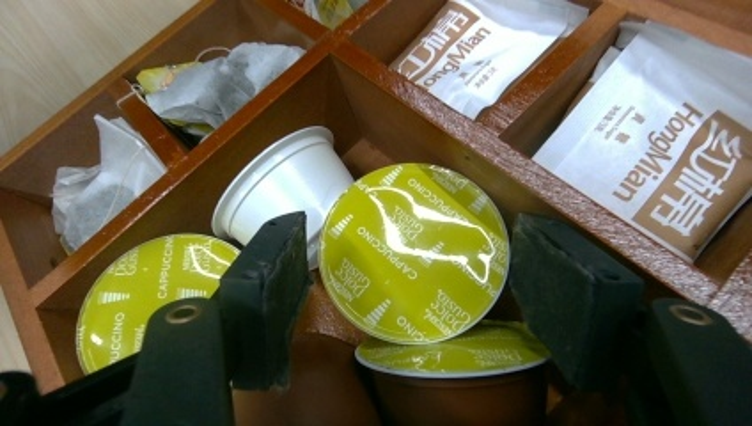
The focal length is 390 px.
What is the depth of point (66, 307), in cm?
11.8
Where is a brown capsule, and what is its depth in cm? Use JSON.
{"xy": [453, 377], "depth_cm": 8.1}
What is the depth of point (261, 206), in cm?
11.7
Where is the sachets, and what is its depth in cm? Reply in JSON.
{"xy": [674, 151], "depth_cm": 10.1}
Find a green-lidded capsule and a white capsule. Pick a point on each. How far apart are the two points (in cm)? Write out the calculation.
Green-lidded capsule: pixel (412, 254), depth ≈ 10.6 cm
White capsule: pixel (284, 190), depth ≈ 11.7 cm
Gap across the image ≈ 4.2 cm
Depth gap = 11.7 - 10.6 = 1.1 cm
Straight-line distance = √(gap across the image² + depth gap²) = √(4.2² + 1.1²) = 4.3 cm
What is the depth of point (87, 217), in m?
0.14
